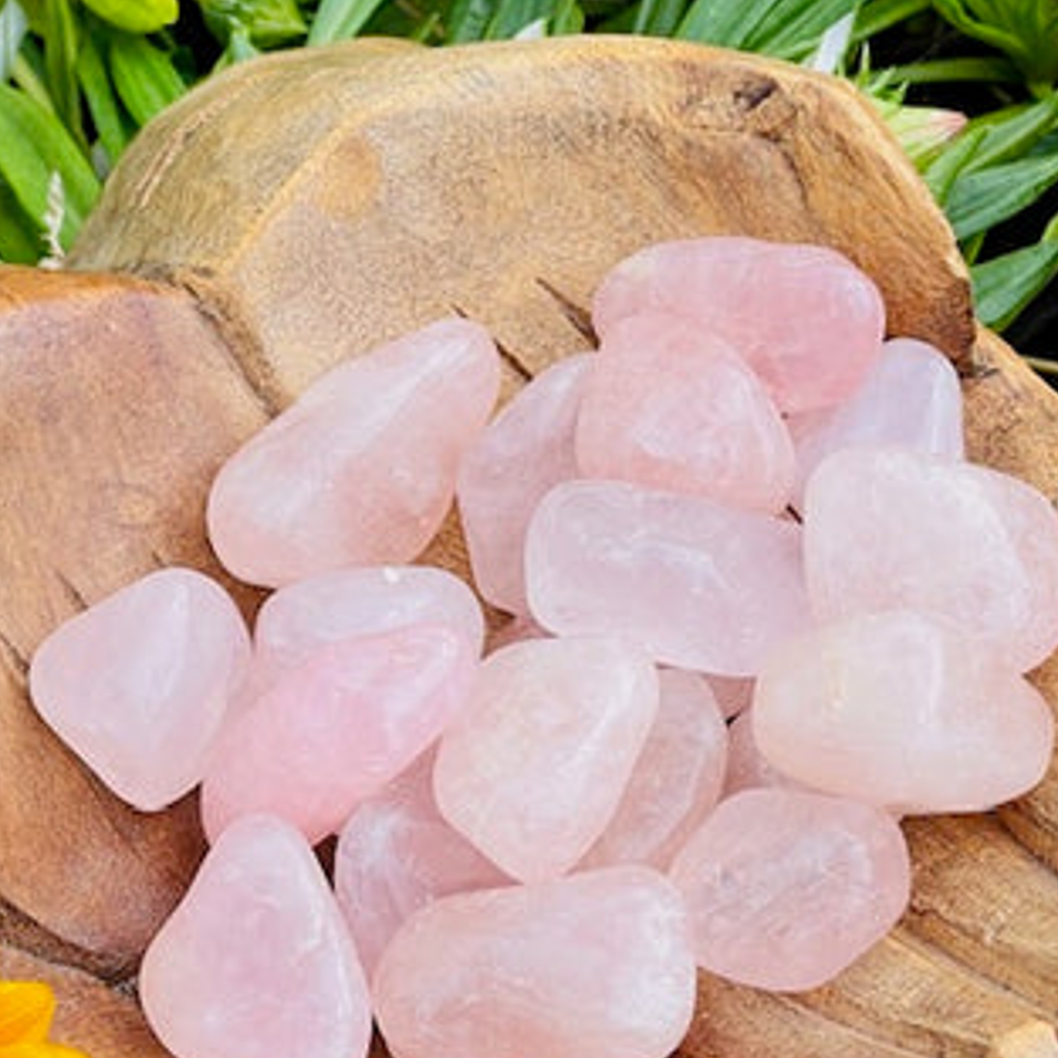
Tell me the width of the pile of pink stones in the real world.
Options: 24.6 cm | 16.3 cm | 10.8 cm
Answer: 10.8 cm
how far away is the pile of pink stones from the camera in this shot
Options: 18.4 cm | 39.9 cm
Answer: 39.9 cm
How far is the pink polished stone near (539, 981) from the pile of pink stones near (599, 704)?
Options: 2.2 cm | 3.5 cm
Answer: 3.5 cm
